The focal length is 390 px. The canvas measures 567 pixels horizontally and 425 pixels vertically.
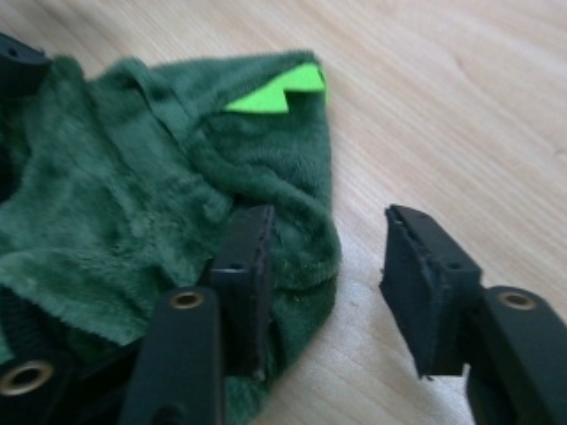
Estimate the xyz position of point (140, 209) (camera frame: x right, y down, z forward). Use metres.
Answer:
(-0.048, -0.001, 0.132)

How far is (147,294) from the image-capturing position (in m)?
0.112

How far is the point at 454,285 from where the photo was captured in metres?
0.070

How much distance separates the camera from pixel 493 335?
0.204 feet

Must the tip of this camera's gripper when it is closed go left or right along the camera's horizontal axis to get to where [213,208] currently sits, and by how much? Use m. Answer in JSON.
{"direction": "left", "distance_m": 0.037}

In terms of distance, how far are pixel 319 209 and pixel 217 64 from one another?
8.6 cm

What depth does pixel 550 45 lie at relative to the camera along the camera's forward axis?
0.171 meters

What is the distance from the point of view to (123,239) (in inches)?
5.08

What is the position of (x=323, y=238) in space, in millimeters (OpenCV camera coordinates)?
(12, 8, 113)

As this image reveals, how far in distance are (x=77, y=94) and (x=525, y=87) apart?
0.188m

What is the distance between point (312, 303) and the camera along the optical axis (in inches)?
4.28

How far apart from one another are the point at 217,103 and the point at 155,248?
5.9 cm

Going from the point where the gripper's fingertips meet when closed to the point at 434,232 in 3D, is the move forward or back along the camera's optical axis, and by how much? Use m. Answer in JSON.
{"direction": "back", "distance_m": 0.027}

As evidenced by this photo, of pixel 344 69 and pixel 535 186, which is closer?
pixel 535 186

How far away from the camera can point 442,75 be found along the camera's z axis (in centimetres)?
17.1

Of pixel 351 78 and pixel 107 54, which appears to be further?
pixel 107 54

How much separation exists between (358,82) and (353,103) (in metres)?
0.012

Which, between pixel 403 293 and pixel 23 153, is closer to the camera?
pixel 403 293

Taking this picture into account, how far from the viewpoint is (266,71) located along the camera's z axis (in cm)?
14.7

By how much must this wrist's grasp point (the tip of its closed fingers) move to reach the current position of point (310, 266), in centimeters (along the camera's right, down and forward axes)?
(-0.5, 0.8, -0.6)

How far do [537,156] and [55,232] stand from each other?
18.0cm

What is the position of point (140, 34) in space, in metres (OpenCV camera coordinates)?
(-0.076, -0.095, 0.207)

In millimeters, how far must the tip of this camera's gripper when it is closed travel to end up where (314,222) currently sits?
7

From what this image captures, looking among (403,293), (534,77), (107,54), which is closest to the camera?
(403,293)

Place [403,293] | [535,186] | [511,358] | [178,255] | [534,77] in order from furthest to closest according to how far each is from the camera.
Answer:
[534,77], [535,186], [178,255], [403,293], [511,358]

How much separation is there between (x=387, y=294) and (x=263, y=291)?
2.16 inches

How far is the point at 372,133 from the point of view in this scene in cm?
16.3
